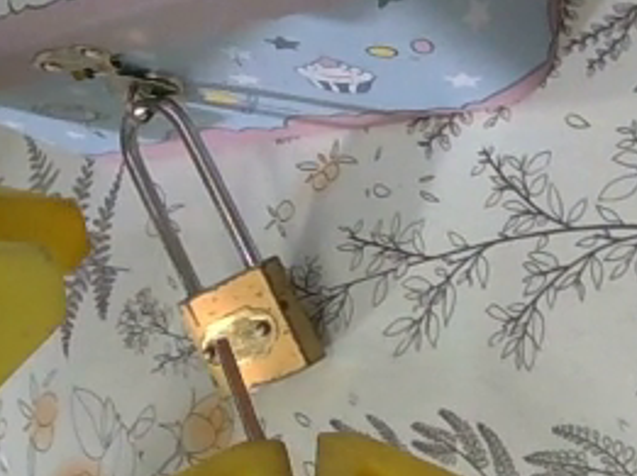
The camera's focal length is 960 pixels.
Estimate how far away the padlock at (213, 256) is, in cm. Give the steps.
True span ≈ 7.4 cm
Edges: (129, 94), (278, 379)
Span in pixels = √((278 - 129)² + (379 - 94)²) = 322 px
Depth = focal length · true span / span in pixels = 960 · 7.4 / 322 = 22.1 cm
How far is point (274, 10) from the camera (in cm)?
17.1
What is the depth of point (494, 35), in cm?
18.8
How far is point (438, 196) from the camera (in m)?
0.213
